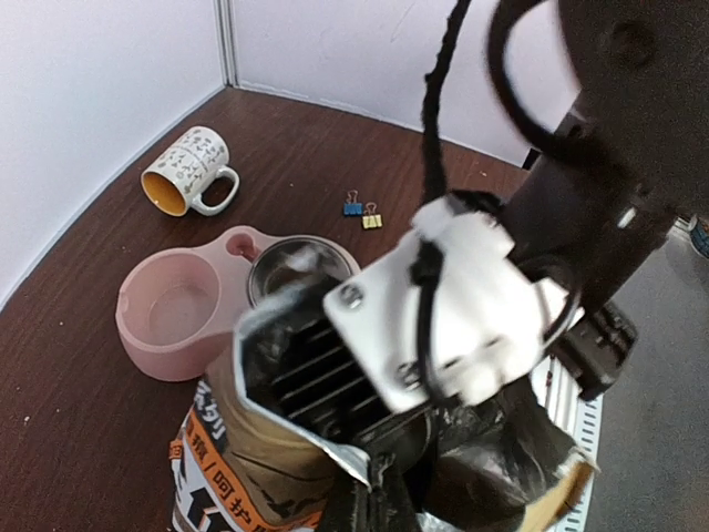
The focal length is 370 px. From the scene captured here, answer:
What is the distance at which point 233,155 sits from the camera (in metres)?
0.598

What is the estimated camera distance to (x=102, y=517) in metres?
0.271

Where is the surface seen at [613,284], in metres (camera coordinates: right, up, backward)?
(0.090, -0.002, -0.114)

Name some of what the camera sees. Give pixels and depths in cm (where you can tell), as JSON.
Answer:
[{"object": "patterned mug", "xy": [191, 172], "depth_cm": 46.5}, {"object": "steel insert", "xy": [290, 266]}]

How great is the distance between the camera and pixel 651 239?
0.329 ft

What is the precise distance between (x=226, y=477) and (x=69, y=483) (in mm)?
383

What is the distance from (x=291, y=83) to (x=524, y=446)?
0.846 meters

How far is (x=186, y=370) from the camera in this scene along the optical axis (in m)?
0.365

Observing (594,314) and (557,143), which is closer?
(557,143)

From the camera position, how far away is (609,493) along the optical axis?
32.4cm

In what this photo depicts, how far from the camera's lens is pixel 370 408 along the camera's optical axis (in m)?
0.090

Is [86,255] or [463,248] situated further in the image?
[86,255]

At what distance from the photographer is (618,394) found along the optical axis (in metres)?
0.400

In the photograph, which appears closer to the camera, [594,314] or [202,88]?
[594,314]

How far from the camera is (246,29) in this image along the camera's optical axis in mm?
677

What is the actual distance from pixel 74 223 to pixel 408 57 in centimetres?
67.3

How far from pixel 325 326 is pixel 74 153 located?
636 millimetres

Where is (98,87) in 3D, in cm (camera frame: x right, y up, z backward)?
(-44.5, 31.9, -45.7)
